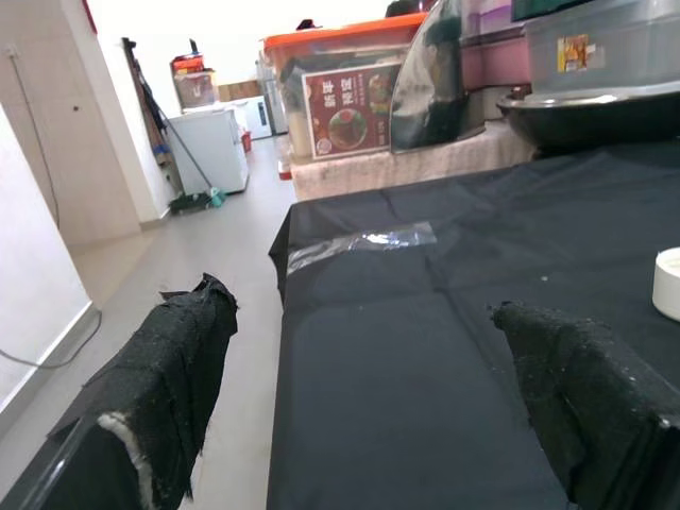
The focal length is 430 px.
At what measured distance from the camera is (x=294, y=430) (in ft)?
0.84

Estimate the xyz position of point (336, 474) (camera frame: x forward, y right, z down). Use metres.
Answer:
(0.224, -0.005, 0.114)

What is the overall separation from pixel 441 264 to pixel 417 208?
18.1 centimetres

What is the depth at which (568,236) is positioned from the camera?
439 millimetres

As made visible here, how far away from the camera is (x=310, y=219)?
61.9 cm

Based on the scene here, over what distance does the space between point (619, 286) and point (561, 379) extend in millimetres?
316

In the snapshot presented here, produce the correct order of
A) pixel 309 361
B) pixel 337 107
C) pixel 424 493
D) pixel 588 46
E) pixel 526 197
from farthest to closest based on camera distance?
pixel 337 107
pixel 588 46
pixel 526 197
pixel 309 361
pixel 424 493

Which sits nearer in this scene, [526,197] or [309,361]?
[309,361]

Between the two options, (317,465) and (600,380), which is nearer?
(600,380)

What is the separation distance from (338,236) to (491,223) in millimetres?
181

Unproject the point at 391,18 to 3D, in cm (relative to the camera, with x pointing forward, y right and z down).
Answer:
(91.3, 9.6, -49.6)

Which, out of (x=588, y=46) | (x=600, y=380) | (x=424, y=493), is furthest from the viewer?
(x=588, y=46)

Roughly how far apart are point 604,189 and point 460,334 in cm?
35.9

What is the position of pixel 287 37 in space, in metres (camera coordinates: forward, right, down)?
(0.920, -0.124, -0.459)

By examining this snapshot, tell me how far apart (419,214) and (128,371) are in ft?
1.72

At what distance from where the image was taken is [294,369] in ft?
1.01

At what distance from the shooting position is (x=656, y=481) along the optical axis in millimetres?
61

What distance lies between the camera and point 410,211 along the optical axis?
0.58 meters

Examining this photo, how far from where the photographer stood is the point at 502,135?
1002 mm

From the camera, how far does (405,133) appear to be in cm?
97.3

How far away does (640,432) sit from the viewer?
61 millimetres

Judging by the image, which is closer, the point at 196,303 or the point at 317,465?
the point at 196,303

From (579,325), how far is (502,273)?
32.6 centimetres
